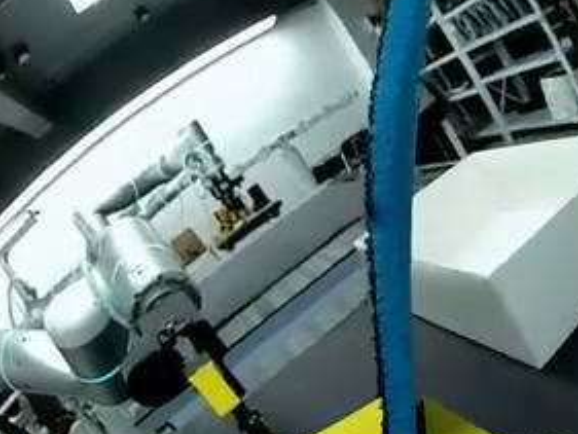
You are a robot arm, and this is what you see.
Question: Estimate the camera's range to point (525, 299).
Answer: approximately 0.38 meters

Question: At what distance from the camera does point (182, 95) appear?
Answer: approximately 4.70 meters

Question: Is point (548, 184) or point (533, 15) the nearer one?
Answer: point (548, 184)

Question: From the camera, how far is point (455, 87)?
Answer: approximately 4.40 meters

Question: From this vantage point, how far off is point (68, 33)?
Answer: approximately 3.71 meters

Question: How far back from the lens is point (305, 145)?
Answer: approximately 4.45 meters

